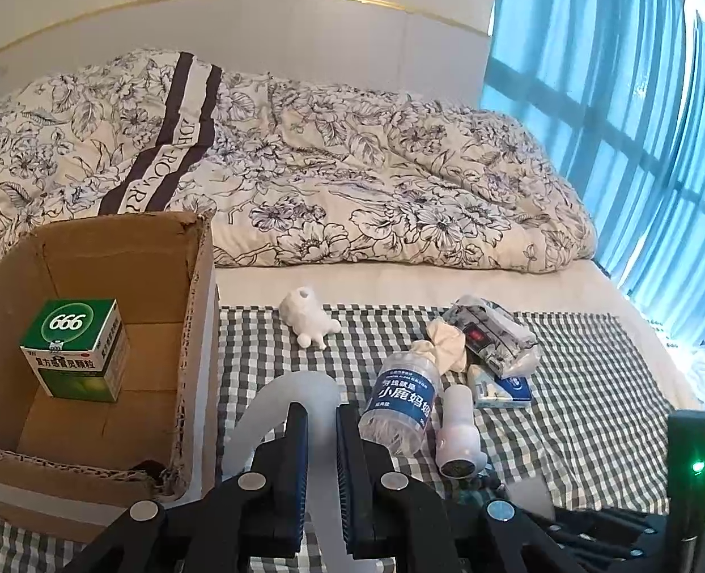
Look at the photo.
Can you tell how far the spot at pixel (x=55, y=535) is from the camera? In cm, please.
Maybe 13 centimeters.

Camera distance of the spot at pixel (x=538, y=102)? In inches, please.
Looks like 50 inches.

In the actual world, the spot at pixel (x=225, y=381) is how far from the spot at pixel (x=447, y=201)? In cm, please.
Approximately 51 centimeters.

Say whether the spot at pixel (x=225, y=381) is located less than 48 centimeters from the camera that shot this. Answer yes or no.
Yes.

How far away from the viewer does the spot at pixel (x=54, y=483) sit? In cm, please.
The spot at pixel (x=54, y=483) sits about 10 centimeters away.

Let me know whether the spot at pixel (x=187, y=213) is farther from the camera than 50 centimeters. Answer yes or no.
No.

